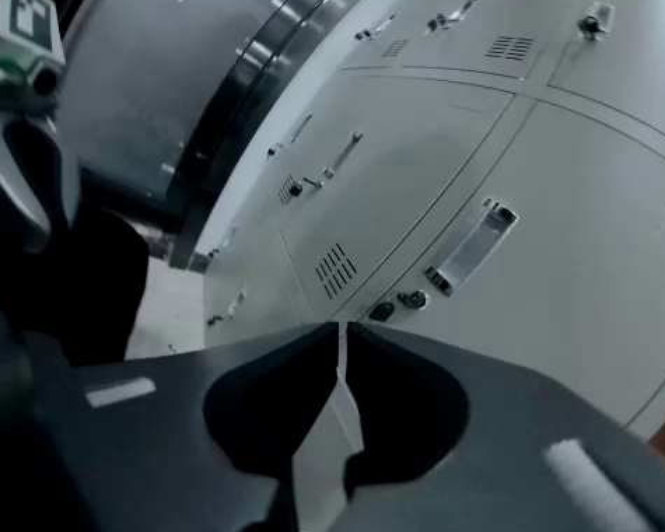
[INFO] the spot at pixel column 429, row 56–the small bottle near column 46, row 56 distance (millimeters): No small bottle in this image
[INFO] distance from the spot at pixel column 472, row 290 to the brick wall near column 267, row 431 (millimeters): No brick wall in view
[INFO] the spot at pixel column 248, row 214 distance from lens (millimeters): 627
[INFO] camera-to-spot at pixel column 363, row 109 distance (millimeters): 349
